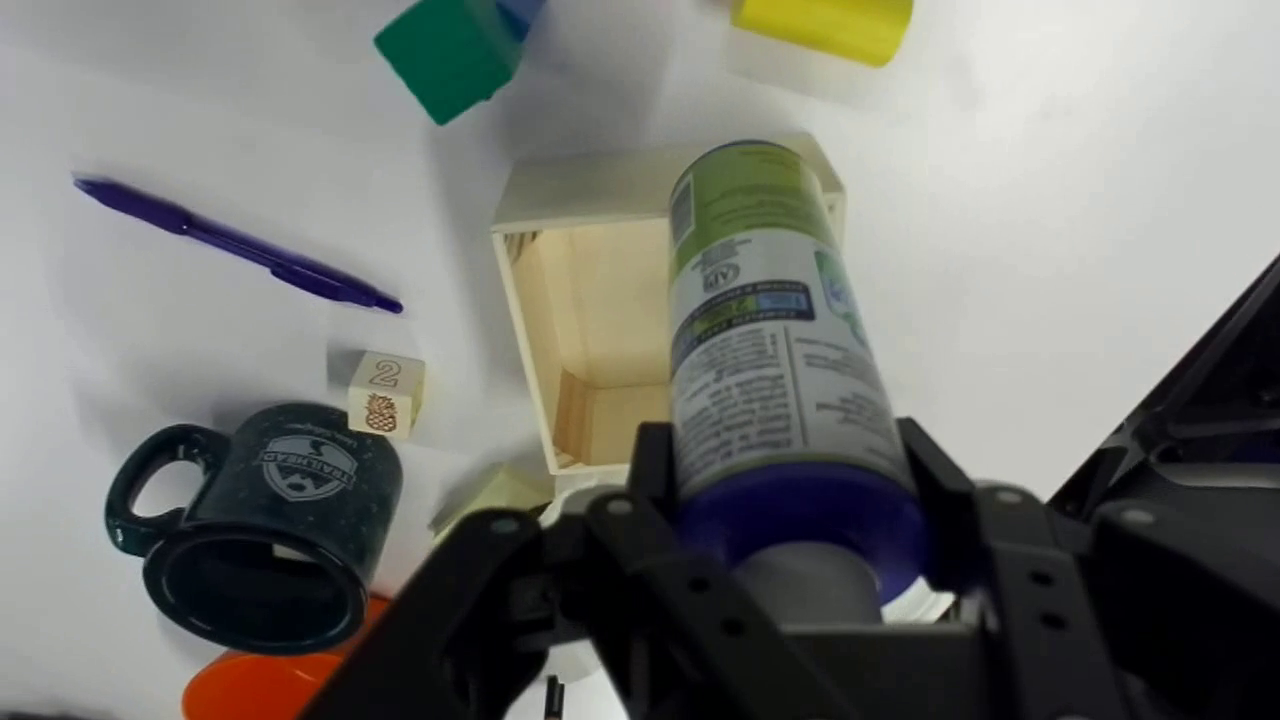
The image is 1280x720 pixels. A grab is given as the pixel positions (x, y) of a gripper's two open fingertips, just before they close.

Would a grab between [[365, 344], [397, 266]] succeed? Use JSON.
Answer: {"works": false, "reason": "off_balance"}

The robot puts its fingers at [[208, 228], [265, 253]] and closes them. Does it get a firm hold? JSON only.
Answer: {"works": false, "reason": "too_narrow"}

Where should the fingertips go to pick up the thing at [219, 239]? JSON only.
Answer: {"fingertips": [[231, 262], [242, 219]]}

